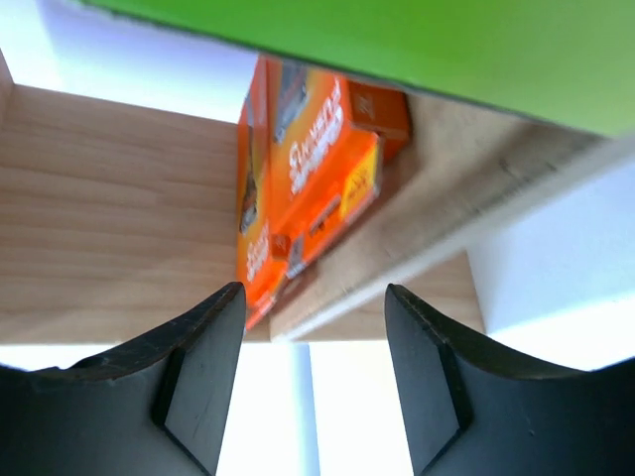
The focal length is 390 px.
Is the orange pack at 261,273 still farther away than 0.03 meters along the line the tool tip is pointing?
Yes
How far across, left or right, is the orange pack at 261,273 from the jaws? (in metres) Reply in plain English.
The TCP must translate sideways to align with the orange pack at 261,273, by 0.030 meters to the left.
